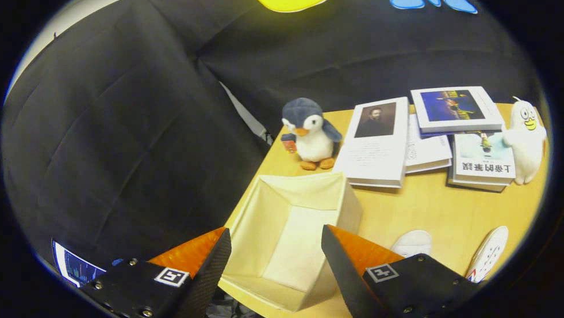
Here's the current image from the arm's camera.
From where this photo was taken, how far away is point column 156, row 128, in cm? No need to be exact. around 71 centimeters
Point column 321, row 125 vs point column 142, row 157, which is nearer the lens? point column 321, row 125
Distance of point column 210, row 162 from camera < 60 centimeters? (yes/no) no
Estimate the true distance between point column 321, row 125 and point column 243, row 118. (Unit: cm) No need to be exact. around 81 centimeters
